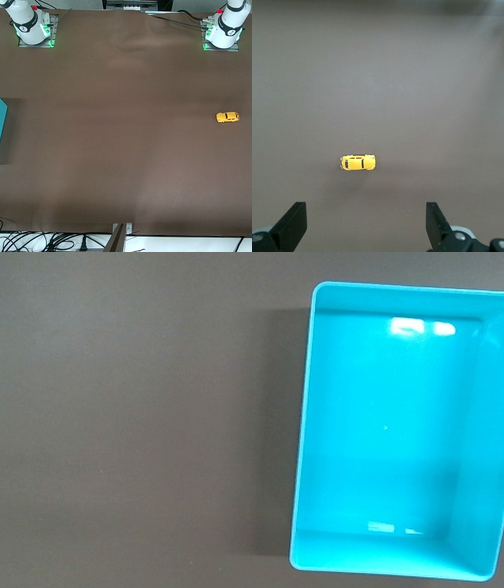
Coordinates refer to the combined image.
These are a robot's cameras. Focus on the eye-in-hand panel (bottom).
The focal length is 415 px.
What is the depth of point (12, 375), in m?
0.551
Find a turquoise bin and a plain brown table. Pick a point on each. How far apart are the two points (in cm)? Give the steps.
Turquoise bin: pixel (413, 438), depth: about 55.0 cm
Plain brown table: pixel (95, 411), depth: about 55.7 cm
Difference across the image: about 42.9 cm
Depth difference = 55.7 - 55.0 = 0.7 cm
Total distance = sqrt(difference across the image^2 + depth difference^2) = sqrt(42.9^2 + 0.7^2) = 42.9 cm
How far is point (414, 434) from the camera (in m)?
0.548
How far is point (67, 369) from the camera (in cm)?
54.8
